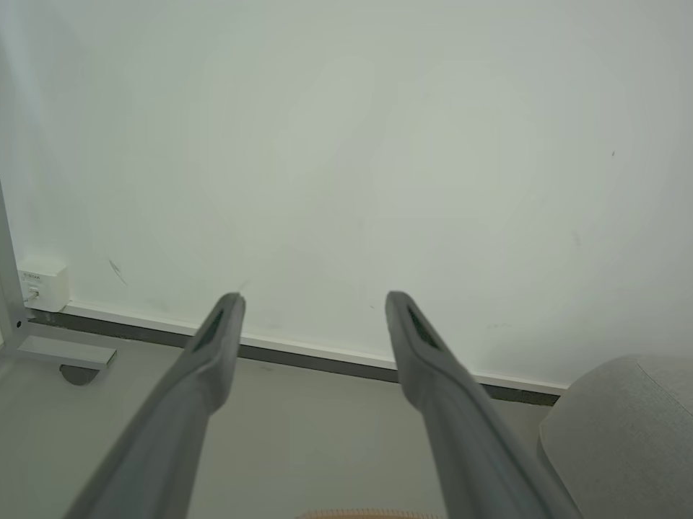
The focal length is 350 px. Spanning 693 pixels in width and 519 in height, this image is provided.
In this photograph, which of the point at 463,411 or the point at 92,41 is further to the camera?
the point at 92,41

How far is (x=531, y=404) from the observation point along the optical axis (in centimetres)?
92.1

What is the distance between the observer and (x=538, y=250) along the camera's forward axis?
0.743m

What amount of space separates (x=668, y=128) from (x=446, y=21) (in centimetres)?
44.3

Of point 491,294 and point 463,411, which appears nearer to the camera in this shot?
point 463,411

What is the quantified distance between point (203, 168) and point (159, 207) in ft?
0.391

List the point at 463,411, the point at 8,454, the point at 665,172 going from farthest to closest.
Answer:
1. the point at 665,172
2. the point at 8,454
3. the point at 463,411

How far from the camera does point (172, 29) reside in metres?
0.518

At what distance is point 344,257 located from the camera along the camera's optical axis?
71.1 centimetres

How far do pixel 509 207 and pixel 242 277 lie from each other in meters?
0.537

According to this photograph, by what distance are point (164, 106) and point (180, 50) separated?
0.090m

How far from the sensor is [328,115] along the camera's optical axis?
597mm

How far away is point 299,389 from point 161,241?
1.420ft

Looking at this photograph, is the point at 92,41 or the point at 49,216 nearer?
the point at 92,41

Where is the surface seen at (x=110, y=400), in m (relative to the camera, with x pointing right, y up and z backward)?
(-0.445, -0.268, -0.599)

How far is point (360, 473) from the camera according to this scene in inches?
24.56

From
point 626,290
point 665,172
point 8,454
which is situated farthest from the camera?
point 626,290

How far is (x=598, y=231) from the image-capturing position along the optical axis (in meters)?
0.735

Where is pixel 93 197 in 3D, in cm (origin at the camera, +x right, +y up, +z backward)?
(-47.3, 11.9, -60.7)

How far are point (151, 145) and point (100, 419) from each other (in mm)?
501

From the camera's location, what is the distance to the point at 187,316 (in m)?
0.736

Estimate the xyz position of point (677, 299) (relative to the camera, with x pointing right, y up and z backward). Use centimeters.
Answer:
(73.4, -8.9, -82.5)

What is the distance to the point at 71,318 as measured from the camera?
690mm
